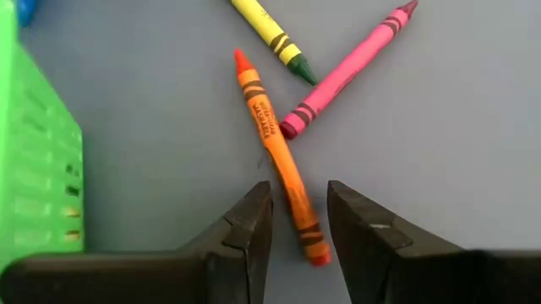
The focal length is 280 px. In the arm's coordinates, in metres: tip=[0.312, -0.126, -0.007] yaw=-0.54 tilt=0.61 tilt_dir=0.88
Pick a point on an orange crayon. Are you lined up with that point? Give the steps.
Orange crayon: pixel (270, 134)
Where the gripper would land if lowered vertically: (296, 198)
Offset right in the picture: about -0.012 m
Offset up in the picture: about 0.023 m
Picture right, in the arm's axes = (cos(yaw), sin(yaw)) = (cos(-0.54), sin(-0.54)) = (0.858, -0.514)
Picture up, in the arm's axes = (-sin(yaw), cos(yaw)) = (0.514, 0.858)
Move = offset right * picture right + offset up * picture up = -0.012 * (0.858, -0.514) + 0.023 * (0.514, 0.858) = (0.002, 0.026) m
New position = tip + move = (0.312, -0.126) + (0.002, 0.026) = (0.314, -0.100) m
Distance to move = sqrt(0.002^2 + 0.026^2) = 0.026 m
Lined up (within 0.02 m)? 0.026 >= 0.02, so no
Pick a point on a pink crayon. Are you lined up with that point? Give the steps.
Pink crayon: pixel (347, 69)
Where the gripper would land if lowered vertically: (296, 198)
Offset right in the picture: about 0.020 m
Offset up in the picture: about 0.053 m
Picture right, in the arm's axes = (cos(yaw), sin(yaw)) = (cos(-0.54), sin(-0.54)) = (0.858, -0.514)
Picture up, in the arm's axes = (-sin(yaw), cos(yaw)) = (0.514, 0.858)
Move = offset right * picture right + offset up * picture up = 0.020 * (0.858, -0.514) + 0.053 * (0.514, 0.858) = (0.044, 0.035) m
New position = tip + move = (0.312, -0.126) + (0.044, 0.035) = (0.356, -0.091) m
Distance to move = sqrt(0.044^2 + 0.035^2) = 0.056 m
Lined up (within 0.02 m)? 0.056 >= 0.02, so no
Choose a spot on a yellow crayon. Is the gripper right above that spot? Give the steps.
Yellow crayon: pixel (270, 31)
Where the gripper would land if lowered vertically: (296, 198)
Offset right in the picture: about -0.012 m
Offset up in the picture: about 0.066 m
Picture right, in the arm's axes = (cos(yaw), sin(yaw)) = (cos(-0.54), sin(-0.54)) = (0.858, -0.514)
Picture up, in the arm's axes = (-sin(yaw), cos(yaw)) = (0.514, 0.858)
Move = offset right * picture right + offset up * picture up = -0.012 * (0.858, -0.514) + 0.066 * (0.514, 0.858) = (0.024, 0.063) m
New position = tip + move = (0.312, -0.126) + (0.024, 0.063) = (0.336, -0.063) m
Distance to move = sqrt(0.024^2 + 0.063^2) = 0.067 m
Lined up (within 0.02 m)? 0.067 >= 0.02, so no
